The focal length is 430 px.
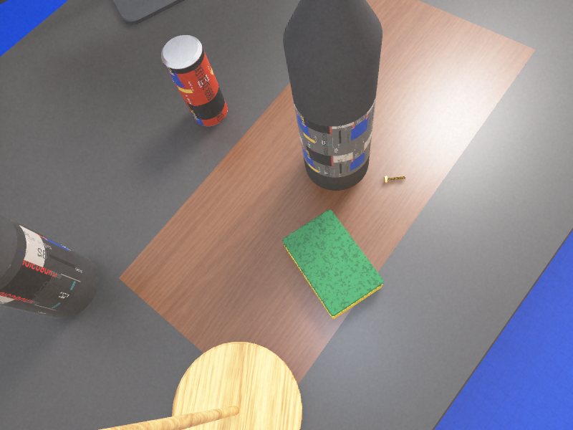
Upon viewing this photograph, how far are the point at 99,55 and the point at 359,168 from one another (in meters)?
0.497

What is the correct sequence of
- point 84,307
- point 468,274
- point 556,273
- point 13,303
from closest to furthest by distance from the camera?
point 13,303 → point 468,274 → point 84,307 → point 556,273

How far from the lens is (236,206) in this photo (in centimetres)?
58.7

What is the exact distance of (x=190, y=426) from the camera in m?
0.328

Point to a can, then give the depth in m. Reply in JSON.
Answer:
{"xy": [195, 79], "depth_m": 0.543}

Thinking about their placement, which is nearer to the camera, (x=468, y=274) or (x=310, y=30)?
(x=310, y=30)

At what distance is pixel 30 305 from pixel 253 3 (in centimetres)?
57.0

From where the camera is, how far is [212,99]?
590 millimetres

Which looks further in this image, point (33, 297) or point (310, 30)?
point (33, 297)

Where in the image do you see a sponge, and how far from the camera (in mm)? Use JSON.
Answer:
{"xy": [332, 264], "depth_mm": 512}

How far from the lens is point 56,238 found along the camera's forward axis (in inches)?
23.80

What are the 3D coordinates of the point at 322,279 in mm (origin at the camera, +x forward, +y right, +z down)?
(507, 43, 77)

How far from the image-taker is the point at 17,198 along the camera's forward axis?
63.8 cm

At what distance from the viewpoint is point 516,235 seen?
1.721ft

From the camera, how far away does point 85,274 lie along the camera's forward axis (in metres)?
0.543

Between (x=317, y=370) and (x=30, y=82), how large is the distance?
2.169ft

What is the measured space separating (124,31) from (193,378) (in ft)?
1.926

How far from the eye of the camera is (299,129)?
48.7 cm

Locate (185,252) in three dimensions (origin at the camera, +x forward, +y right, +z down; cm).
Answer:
(57.1, -13.5, 5.0)
